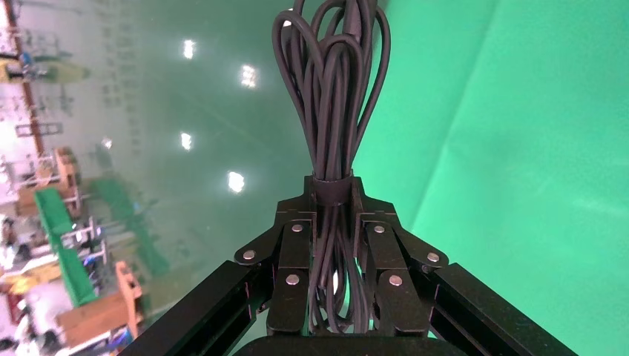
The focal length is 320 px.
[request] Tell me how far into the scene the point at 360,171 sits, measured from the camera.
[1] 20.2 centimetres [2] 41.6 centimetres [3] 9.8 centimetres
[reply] 2
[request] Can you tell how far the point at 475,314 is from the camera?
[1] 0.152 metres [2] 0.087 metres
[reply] 2
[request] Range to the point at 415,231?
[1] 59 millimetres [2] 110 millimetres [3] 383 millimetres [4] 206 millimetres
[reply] 3
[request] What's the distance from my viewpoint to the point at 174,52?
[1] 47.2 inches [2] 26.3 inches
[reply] 2
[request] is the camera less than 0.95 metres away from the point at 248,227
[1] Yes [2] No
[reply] 1
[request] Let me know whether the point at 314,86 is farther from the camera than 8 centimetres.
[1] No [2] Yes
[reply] 2
